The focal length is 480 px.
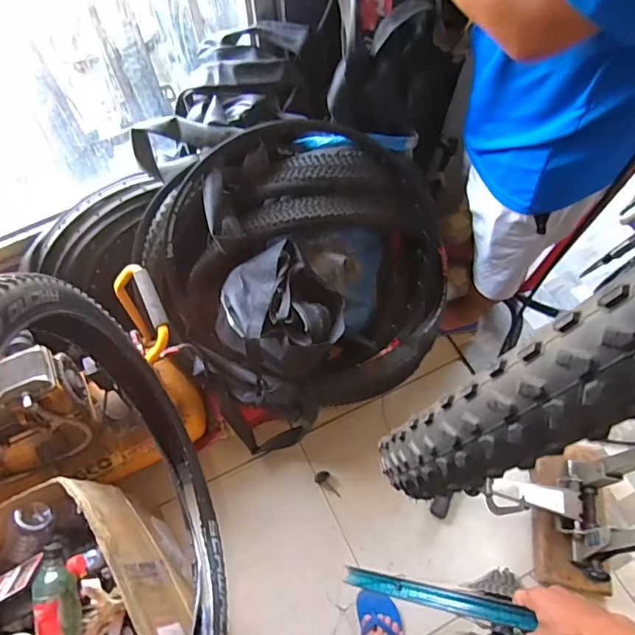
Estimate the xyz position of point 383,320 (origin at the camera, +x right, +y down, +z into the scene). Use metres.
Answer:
(0.170, 0.009, 1.248)

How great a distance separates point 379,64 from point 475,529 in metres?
1.16

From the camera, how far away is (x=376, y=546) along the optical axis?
4.254 feet

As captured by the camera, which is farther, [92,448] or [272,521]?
[272,521]

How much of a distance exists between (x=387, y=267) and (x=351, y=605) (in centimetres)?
86.1

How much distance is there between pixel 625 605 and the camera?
121.5 cm

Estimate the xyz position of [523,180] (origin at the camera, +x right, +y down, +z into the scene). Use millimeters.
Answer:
(367, -243, 860)

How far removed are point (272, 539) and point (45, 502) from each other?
23.81 inches

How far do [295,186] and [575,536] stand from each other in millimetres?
1074

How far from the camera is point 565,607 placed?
1.872ft

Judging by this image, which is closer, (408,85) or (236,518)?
(408,85)

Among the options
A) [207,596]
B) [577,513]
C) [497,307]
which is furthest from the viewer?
[497,307]

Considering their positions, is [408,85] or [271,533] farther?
[271,533]

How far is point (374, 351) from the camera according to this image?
1.21m

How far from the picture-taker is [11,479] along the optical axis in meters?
1.05

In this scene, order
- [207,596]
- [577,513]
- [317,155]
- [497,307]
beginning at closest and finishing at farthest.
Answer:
1. [207,596]
2. [317,155]
3. [577,513]
4. [497,307]

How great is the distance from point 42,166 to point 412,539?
153.0 centimetres

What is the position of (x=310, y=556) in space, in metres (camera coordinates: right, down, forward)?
(-0.019, 0.639, 1.293)

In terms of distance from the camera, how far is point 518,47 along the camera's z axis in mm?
607

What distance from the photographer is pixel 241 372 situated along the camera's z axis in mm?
1231

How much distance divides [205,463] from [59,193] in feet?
3.15

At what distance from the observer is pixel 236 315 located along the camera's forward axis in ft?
3.44

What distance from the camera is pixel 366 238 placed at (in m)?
1.21
